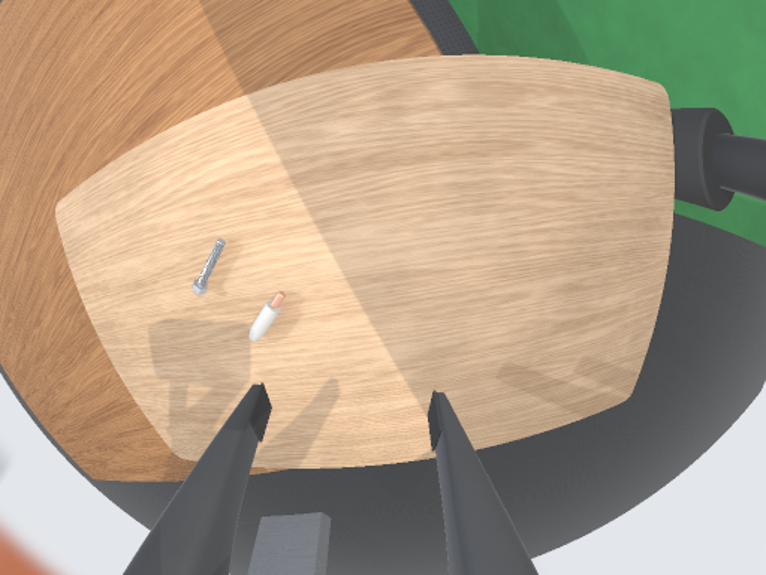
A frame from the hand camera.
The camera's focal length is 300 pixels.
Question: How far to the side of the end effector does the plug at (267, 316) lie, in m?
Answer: 0.055 m to the left

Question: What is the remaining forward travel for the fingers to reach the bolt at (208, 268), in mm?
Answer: 73 mm

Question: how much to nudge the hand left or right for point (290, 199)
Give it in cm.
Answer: 3.6 cm to the left

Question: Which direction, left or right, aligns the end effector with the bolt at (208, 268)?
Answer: left

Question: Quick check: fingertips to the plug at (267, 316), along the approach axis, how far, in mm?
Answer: 66 mm

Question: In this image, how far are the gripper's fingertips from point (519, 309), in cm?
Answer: 13.0 cm

